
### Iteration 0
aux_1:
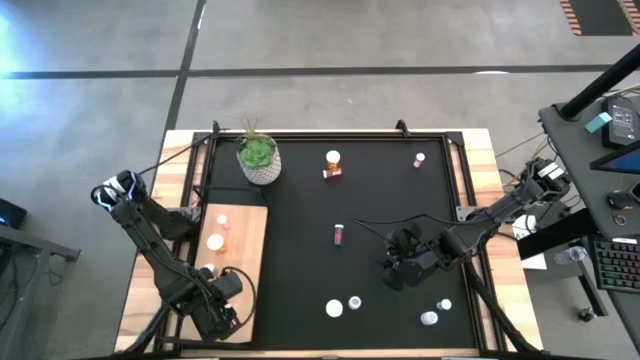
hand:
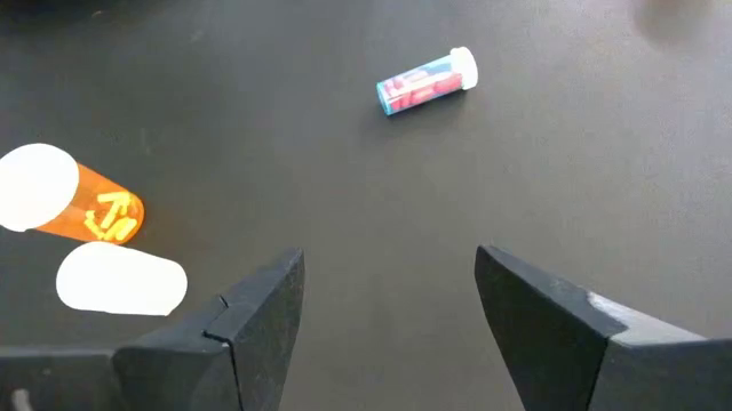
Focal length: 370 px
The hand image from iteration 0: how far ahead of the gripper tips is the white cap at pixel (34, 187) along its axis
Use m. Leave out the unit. 0.084

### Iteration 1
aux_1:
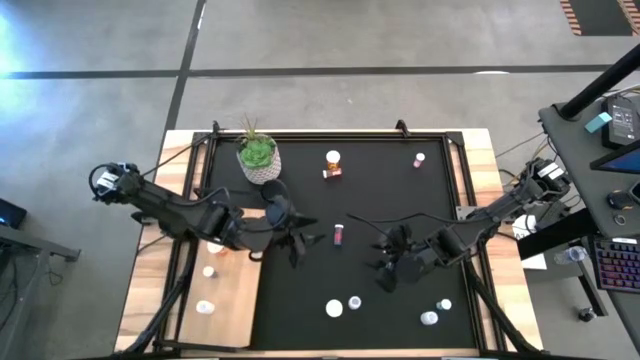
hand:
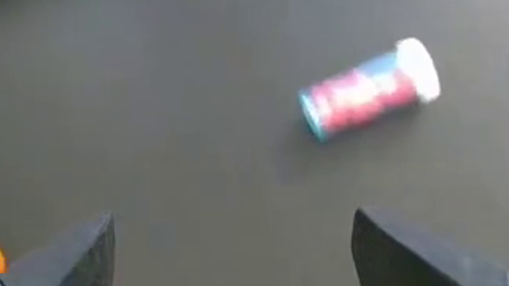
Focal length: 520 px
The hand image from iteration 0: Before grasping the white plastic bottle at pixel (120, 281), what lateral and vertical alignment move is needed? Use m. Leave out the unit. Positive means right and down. -0.130, 0.043

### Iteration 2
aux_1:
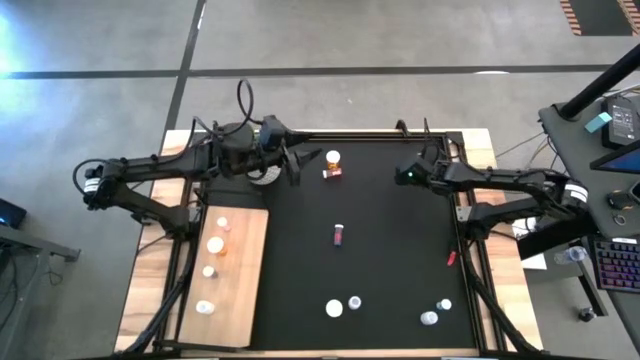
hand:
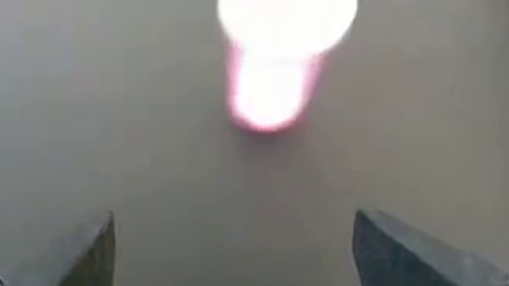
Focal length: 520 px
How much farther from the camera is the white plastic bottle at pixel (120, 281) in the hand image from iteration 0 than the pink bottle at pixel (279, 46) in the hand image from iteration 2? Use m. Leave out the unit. 0.065
